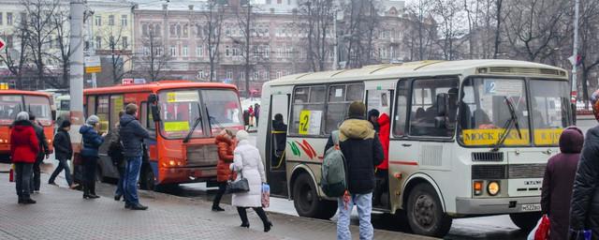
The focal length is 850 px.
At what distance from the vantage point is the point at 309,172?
1475 cm

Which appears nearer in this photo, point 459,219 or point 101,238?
point 101,238

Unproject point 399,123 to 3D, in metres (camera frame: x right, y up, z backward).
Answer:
(1.52, -0.05, -12.95)

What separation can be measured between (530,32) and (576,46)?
262 cm

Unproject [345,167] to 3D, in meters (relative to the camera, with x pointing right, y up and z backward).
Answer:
(0.53, -0.54, -9.71)

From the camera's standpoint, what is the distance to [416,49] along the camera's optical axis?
247 ft

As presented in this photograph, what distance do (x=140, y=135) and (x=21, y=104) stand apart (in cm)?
1871

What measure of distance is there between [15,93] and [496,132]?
23.4 meters

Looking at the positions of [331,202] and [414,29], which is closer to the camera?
[331,202]

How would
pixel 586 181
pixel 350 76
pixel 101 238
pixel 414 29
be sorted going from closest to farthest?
1. pixel 586 181
2. pixel 101 238
3. pixel 350 76
4. pixel 414 29

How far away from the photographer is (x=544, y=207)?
281 inches

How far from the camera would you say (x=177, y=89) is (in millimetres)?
19375

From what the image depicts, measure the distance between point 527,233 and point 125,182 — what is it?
262 inches

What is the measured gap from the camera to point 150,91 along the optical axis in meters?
19.4

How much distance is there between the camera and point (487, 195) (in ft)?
37.7

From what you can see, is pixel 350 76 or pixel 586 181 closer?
pixel 586 181

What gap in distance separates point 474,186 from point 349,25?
62293 millimetres

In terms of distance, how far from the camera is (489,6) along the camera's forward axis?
57.1 meters

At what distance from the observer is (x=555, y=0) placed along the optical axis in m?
57.7

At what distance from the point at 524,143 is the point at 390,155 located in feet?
6.77

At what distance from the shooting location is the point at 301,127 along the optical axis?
1526cm

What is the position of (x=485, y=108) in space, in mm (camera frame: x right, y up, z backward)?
(2585, 163, -11797)

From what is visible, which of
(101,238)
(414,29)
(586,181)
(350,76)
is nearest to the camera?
(586,181)
